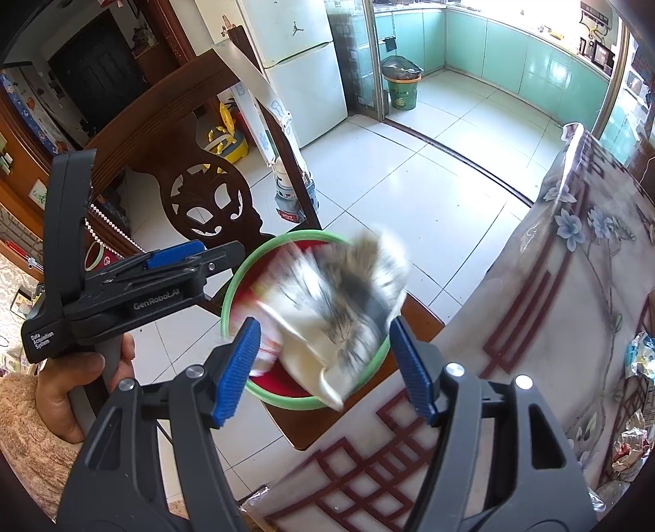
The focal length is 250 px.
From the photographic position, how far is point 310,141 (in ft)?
5.017

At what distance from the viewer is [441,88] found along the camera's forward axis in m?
1.676

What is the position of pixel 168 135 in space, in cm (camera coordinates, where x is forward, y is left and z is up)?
(31.8, 25.8, 19.9)

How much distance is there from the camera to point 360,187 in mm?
1279

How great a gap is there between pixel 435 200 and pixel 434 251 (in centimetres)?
29.3

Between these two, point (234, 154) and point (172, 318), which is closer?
point (172, 318)

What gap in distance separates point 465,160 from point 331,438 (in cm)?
151.2

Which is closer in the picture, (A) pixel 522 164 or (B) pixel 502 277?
(B) pixel 502 277

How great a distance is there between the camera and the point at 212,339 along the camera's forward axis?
1.049m

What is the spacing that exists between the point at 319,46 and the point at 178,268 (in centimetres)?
152.8

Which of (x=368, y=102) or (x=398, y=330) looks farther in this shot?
(x=368, y=102)

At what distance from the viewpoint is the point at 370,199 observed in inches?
48.30

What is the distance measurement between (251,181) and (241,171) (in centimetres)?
16.1

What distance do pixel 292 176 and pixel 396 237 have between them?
2.352 ft

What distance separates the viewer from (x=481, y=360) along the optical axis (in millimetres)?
182

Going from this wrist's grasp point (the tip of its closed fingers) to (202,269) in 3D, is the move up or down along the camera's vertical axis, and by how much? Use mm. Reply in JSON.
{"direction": "up", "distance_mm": 28}

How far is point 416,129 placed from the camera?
1434 millimetres

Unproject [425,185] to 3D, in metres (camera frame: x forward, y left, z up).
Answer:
(1.201, -0.514, 0.367)

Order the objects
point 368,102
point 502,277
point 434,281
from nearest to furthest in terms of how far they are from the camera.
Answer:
1. point 502,277
2. point 434,281
3. point 368,102

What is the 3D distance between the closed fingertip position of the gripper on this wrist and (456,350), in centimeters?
14.4

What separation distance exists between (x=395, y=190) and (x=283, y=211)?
79.2 cm

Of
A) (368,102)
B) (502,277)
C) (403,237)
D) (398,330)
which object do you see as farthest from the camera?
(368,102)

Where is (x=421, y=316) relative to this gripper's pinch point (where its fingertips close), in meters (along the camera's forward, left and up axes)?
(0.373, -0.203, -0.091)

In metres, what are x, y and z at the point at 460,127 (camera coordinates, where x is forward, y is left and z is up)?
(1.386, -0.924, 0.892)

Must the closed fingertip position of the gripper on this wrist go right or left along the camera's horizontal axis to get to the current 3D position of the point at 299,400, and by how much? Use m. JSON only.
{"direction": "left", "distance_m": 0.031}

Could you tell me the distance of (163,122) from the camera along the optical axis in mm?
299

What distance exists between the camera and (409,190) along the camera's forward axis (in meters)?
1.208
